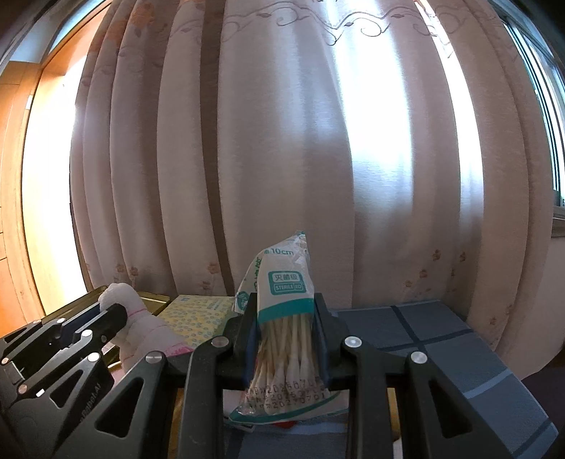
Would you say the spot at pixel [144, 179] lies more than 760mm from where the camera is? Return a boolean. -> false
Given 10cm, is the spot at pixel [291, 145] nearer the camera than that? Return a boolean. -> false
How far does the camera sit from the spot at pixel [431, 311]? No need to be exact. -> ~28cm
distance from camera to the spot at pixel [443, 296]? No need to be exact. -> ~31cm
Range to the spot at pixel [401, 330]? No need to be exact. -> ~25cm
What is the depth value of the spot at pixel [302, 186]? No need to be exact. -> ~29cm
